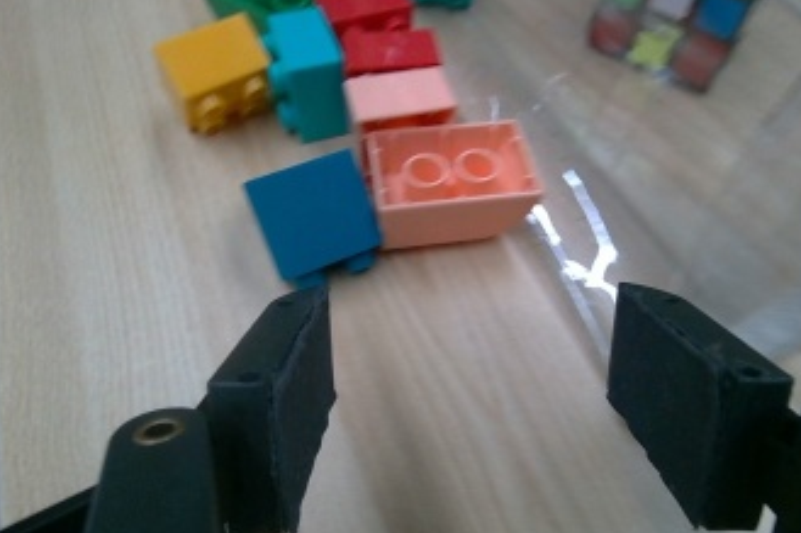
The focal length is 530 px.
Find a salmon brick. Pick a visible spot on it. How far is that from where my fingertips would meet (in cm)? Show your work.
Where the fingertips would meet: pixel (469, 315), depth ≈ 11.2 cm
Salmon brick: pixel (456, 181), depth ≈ 16.0 cm
Ahead = object depth - fingertip depth = 16.0 - 11.2 = 4.8 cm
Right of the fingertips ≈ 0.0 cm
Down from the fingertips ≈ -3.8 cm
Straight-line distance = √(ahead² + right² + down²) = √(4.8² + 0.0² + (-3.8)²) = 6.1 cm
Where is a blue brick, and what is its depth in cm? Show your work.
Position in the image: (310, 212)
Opposite edges: (266, 238), (368, 205)
Size in pixels = √((368 - 266)² + (238 - 205)²) = 107 px
Physical size ≈ 3.0 cm
Distance from the camera = focal length · physical size / size in pixels = 530 · 3.0 / 107 = 14.9 cm
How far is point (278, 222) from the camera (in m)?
0.145
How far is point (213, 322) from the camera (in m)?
0.155
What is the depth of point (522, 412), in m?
0.145
